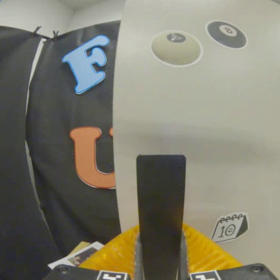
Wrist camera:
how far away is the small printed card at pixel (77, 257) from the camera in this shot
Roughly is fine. 16 in
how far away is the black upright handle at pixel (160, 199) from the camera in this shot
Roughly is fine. 4 in
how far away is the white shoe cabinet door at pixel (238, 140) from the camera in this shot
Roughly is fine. 5 in
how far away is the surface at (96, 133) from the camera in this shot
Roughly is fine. 26 in
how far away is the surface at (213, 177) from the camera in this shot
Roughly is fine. 5 in
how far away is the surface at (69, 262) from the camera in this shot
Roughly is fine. 14 in
